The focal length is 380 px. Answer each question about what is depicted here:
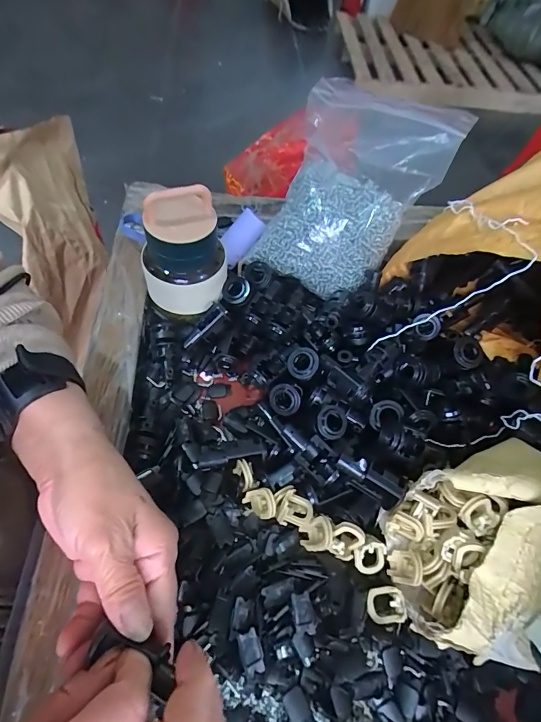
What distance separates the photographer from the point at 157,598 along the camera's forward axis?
0.201 meters

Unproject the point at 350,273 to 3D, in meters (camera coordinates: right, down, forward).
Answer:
(0.080, -0.088, 0.377)

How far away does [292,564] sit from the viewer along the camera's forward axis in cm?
26.6

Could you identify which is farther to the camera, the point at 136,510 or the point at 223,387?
the point at 223,387

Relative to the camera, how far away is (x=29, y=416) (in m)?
0.228

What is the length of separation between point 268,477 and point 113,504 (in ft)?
0.410

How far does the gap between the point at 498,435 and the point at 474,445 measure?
0.025 metres

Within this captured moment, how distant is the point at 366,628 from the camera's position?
0.260 m

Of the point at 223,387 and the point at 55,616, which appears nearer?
the point at 55,616

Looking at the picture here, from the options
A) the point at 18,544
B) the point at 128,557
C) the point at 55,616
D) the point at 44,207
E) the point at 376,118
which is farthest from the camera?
the point at 44,207

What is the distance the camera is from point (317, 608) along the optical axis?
0.254m

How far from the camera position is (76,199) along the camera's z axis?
807 mm

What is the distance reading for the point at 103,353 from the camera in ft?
1.136

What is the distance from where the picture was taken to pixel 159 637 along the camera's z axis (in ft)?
0.639

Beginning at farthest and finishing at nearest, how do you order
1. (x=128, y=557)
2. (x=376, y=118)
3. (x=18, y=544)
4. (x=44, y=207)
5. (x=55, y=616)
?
1. (x=44, y=207)
2. (x=376, y=118)
3. (x=18, y=544)
4. (x=55, y=616)
5. (x=128, y=557)

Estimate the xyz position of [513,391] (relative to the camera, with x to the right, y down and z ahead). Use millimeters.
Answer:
(212, 26, 328)

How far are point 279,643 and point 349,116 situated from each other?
1.404 feet

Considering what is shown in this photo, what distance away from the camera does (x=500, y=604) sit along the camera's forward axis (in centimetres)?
24.3

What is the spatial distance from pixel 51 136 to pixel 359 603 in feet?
3.029

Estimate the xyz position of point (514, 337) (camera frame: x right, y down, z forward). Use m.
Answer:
(0.250, -0.024, 0.385)

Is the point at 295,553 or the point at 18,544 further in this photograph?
the point at 18,544

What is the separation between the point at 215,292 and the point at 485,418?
10.94 inches

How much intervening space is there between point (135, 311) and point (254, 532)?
0.779 ft
